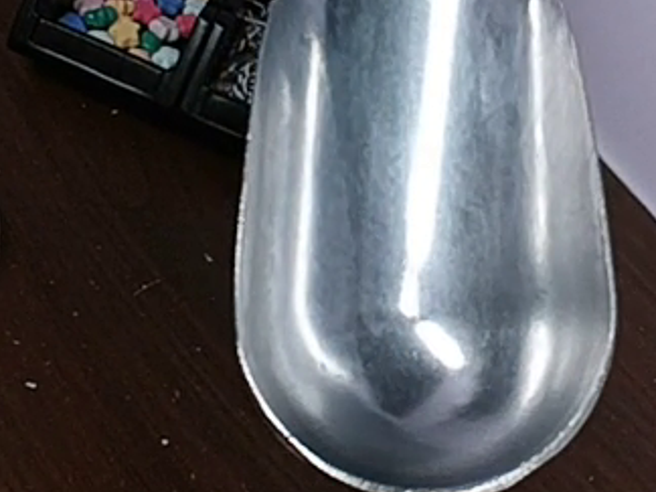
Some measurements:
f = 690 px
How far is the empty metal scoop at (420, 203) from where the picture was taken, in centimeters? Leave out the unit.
13.1
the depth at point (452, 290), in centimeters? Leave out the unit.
12.7
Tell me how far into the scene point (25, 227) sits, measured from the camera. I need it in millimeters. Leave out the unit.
366
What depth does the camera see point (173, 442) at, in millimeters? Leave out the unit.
336
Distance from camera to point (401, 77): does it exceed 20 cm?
Nope
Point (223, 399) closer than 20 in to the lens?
Yep
